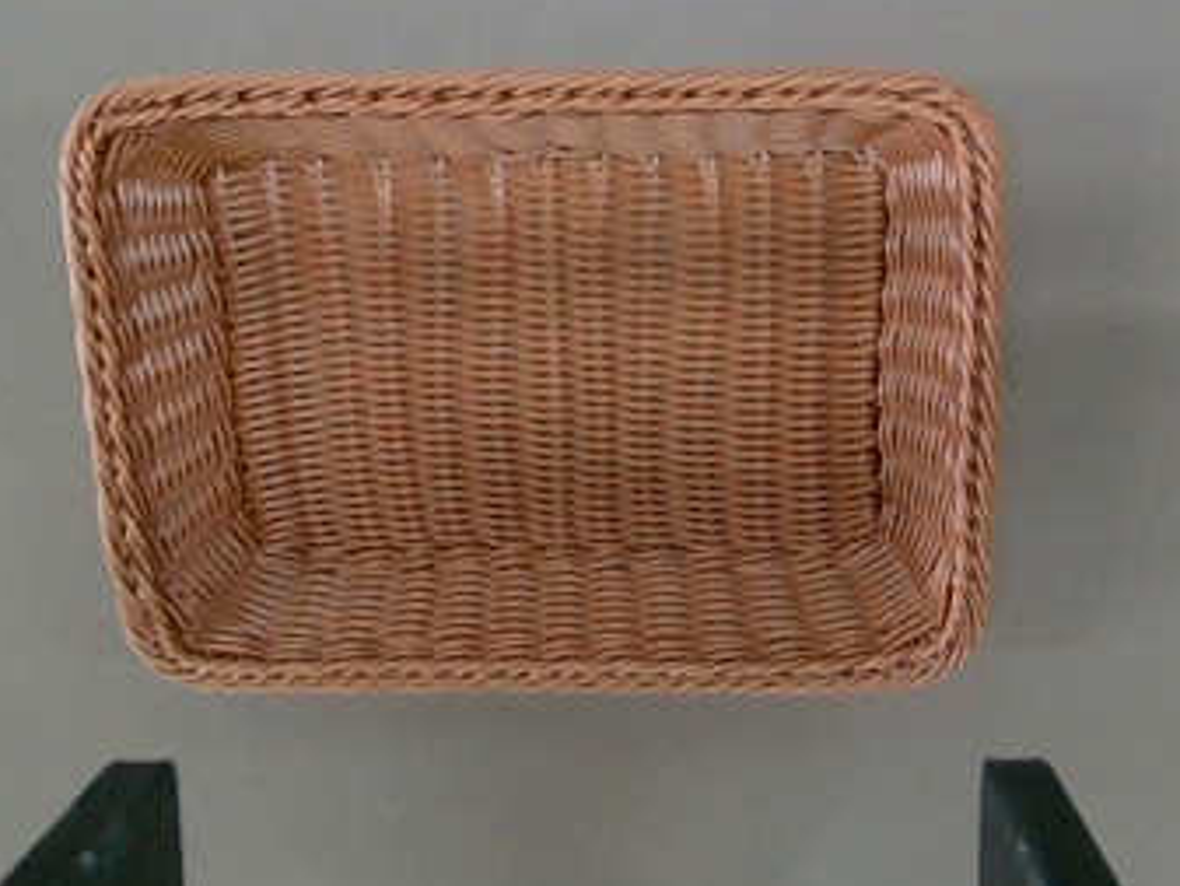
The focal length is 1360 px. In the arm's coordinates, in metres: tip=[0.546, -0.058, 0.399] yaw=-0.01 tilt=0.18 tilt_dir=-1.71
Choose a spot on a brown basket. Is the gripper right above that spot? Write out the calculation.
Brown basket: at (498, 383)
Going straight down, the gripper lands at: (665, 177)
Gap right in the image ≈ -0.070 m
Gap up in the image ≈ -0.085 m
Image right, in the arm's axes = (cos(yaw), sin(yaw)) = (cos(-0.01), sin(-0.01)) = (1.000, -0.010)
Image up, in the arm's axes = (-sin(yaw), cos(yaw)) = (0.010, 1.000)
Move = gap right * image right + gap up * image up = -0.070 * (1.000, -0.010) + (-0.085) * (0.010, 1.000) = (-0.071, -0.084) m
Goal = tip + move = (0.546, -0.058) + (-0.071, -0.084) = (0.475, -0.142) m
Distance to move = sqrt((-0.071)^2 + (-0.084)^2) = 0.110 m
Lined up (within 0.02 m)? 0.110 >= 0.02, so no
